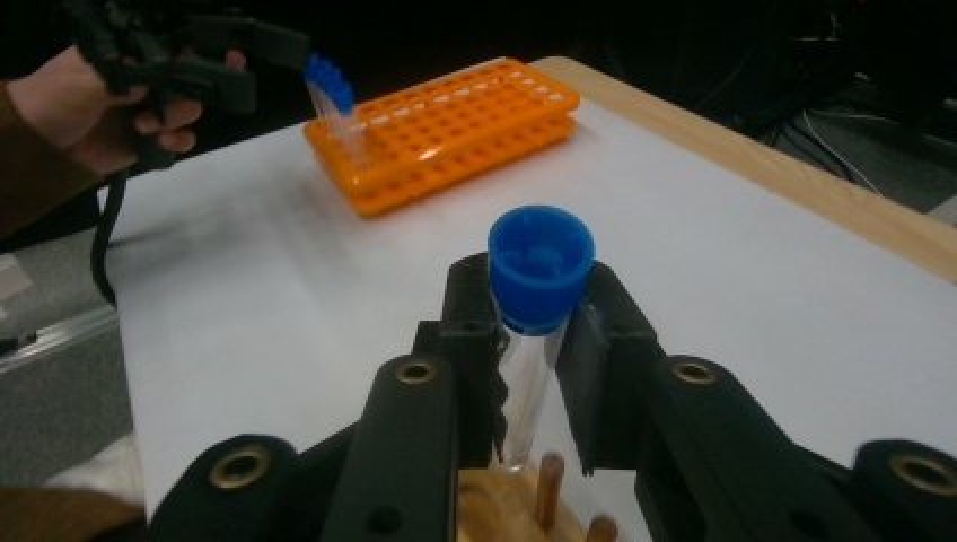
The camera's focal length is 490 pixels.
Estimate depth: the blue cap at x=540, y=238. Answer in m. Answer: 0.081 metres.
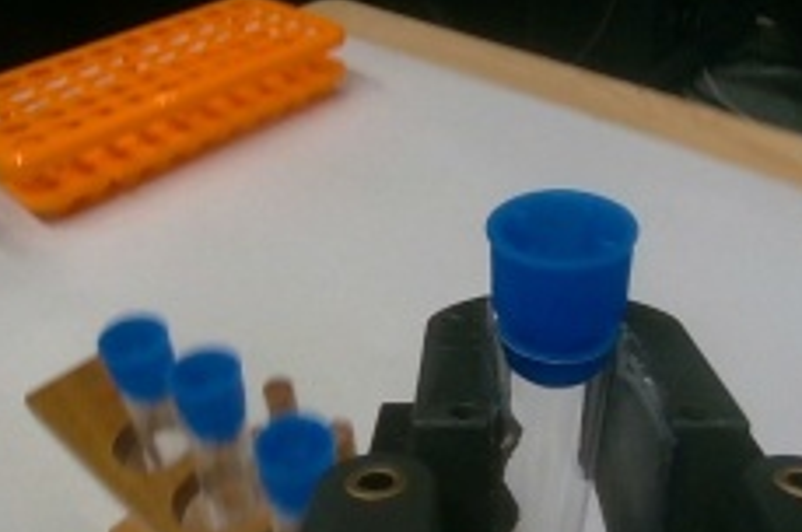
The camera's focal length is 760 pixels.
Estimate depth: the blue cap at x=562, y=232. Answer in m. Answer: 0.075 metres.
